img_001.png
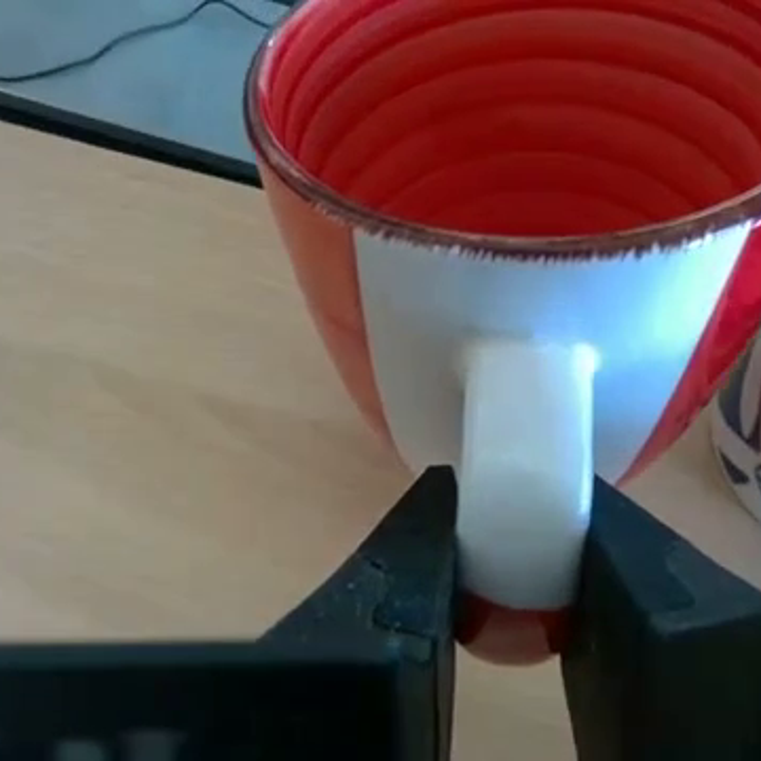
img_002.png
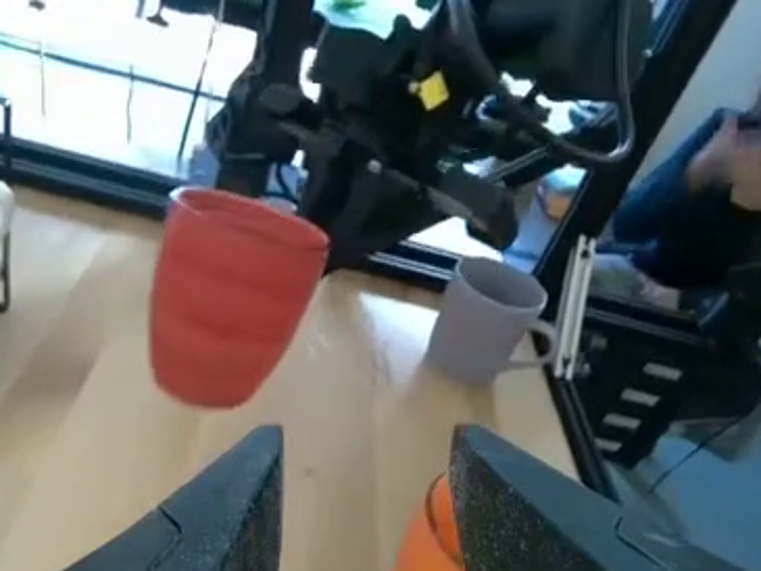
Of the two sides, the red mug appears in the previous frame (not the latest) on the right.
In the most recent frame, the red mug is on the left.
